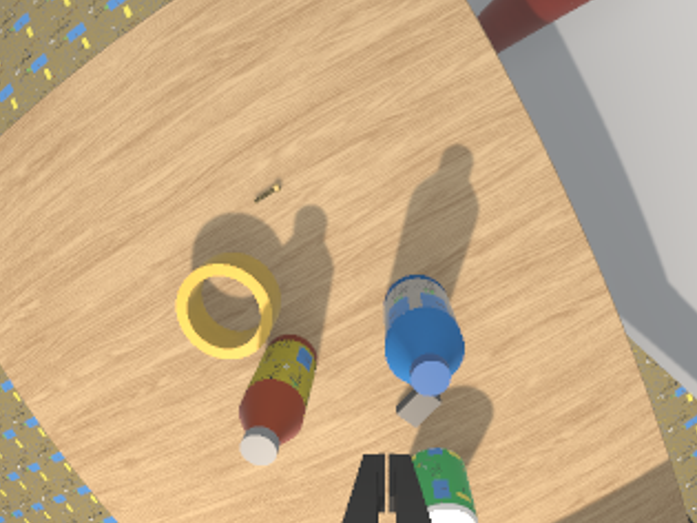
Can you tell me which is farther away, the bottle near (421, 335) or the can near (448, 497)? can
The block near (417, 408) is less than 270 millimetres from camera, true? no
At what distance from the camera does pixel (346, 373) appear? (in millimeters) 570
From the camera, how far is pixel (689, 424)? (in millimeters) 1598
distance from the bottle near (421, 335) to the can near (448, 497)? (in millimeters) 204
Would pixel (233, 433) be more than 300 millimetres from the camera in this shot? yes
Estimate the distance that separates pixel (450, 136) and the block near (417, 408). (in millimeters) 288
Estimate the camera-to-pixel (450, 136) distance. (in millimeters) 500
